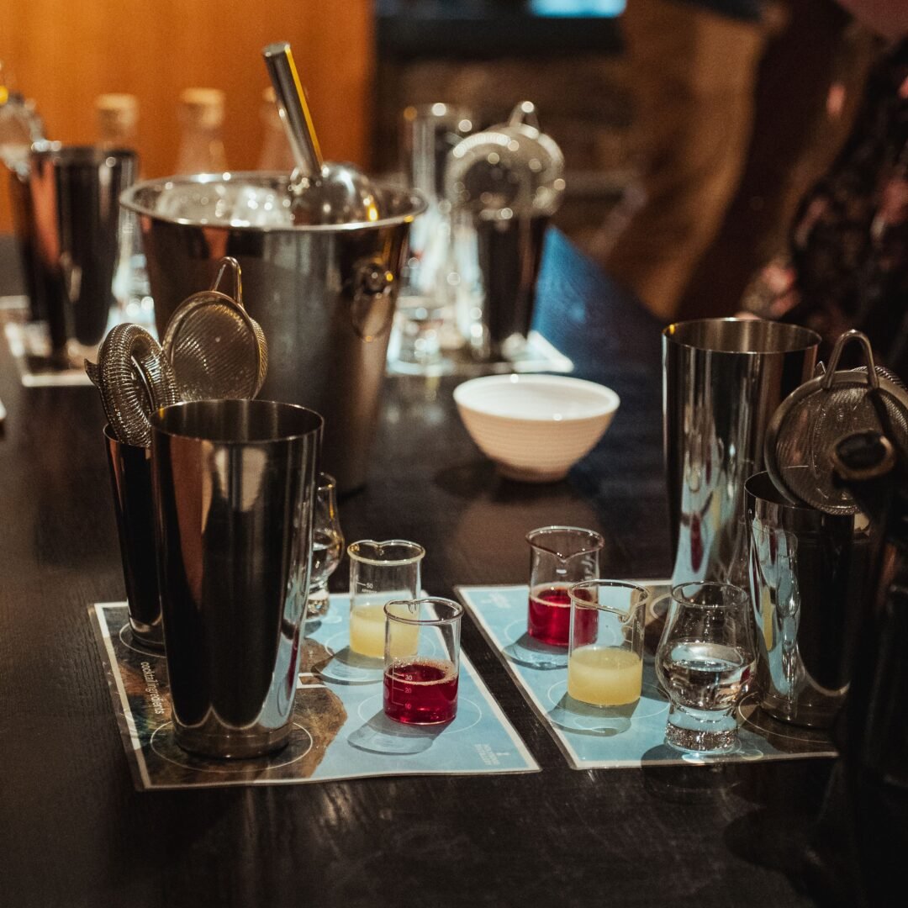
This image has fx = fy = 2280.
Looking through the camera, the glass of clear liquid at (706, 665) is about 1.201 meters away.
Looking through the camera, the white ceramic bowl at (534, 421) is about 1.573 meters away.
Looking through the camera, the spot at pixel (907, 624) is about 1.113 meters away.
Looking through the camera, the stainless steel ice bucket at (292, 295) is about 1.476 meters away.
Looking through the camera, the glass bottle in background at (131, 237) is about 2.005 meters away.
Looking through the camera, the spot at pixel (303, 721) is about 1.213 meters away.
